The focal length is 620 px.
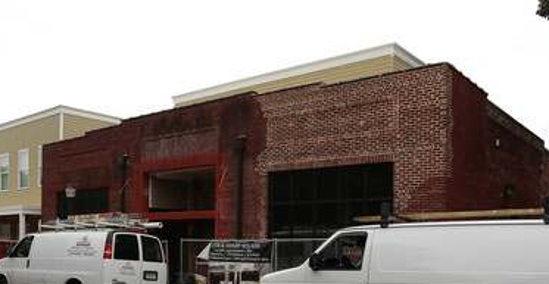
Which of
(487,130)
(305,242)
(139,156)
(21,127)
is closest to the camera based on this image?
(305,242)

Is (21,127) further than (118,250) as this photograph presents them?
Yes

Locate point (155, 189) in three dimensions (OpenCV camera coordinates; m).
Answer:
(-4.21, 1.66, 21.42)

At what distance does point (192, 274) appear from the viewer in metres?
17.9

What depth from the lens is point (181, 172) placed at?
2087 centimetres

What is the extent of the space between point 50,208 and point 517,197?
1755cm

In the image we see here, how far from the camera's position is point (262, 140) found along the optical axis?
1781 cm

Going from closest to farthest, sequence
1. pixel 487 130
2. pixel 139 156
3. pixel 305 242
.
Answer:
pixel 305 242
pixel 487 130
pixel 139 156

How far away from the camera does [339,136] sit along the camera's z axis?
53.2ft

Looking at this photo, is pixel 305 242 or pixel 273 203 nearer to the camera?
pixel 305 242

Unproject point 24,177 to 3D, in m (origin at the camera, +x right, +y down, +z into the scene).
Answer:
(-12.45, 1.75, 29.72)

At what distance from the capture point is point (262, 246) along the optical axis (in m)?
13.5

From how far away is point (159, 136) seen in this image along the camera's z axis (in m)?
20.5

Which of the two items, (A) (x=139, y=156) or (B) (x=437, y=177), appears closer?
(B) (x=437, y=177)

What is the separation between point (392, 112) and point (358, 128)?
0.99 m

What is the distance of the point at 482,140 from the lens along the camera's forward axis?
53.4 feet

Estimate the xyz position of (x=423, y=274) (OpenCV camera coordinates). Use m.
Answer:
(2.13, 1.91, 9.01)

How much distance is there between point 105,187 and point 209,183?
390 centimetres

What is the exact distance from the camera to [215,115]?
19.1 meters

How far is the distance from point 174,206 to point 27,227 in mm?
12386

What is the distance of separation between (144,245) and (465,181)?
7806 mm

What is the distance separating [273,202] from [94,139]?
894 cm

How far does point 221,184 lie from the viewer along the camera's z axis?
1855 centimetres
